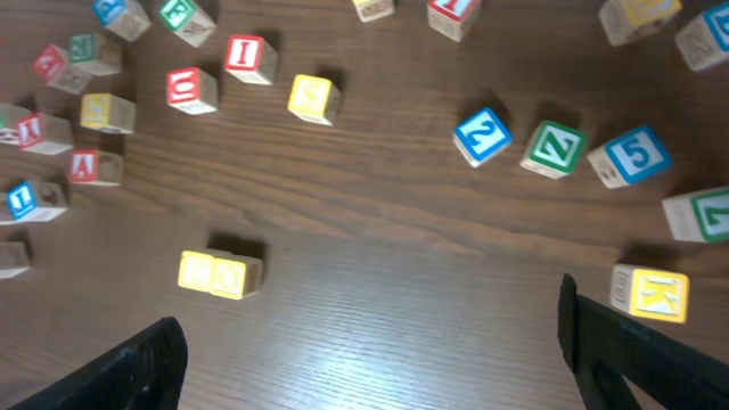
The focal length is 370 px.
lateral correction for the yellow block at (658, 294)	Right.
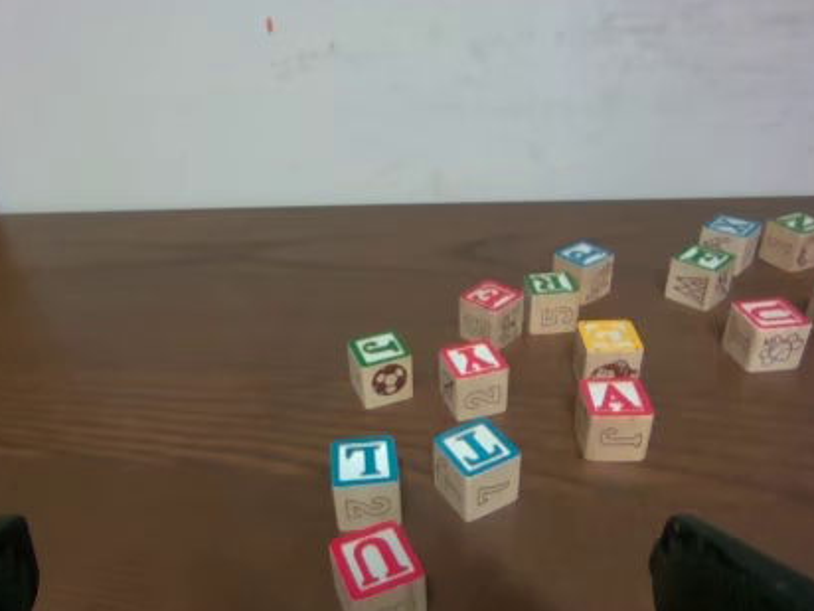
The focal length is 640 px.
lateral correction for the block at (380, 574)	Right.
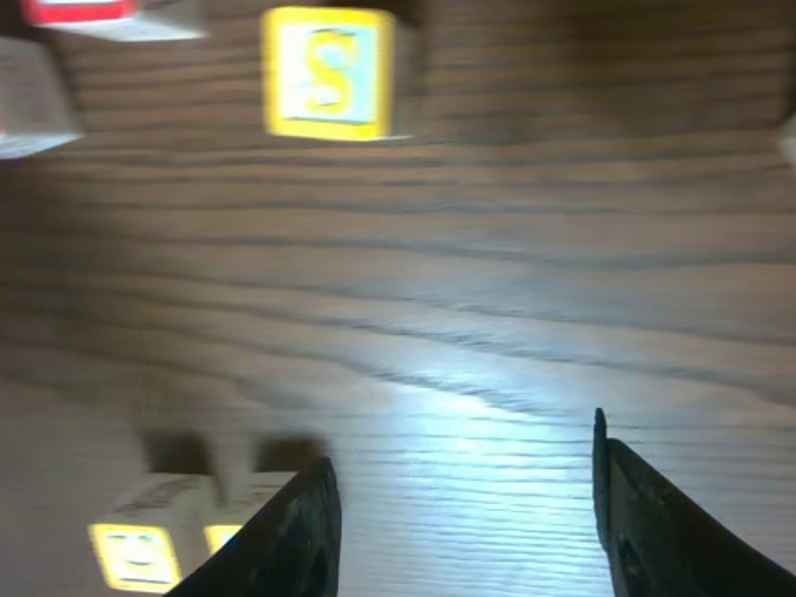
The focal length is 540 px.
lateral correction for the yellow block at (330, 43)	Left.
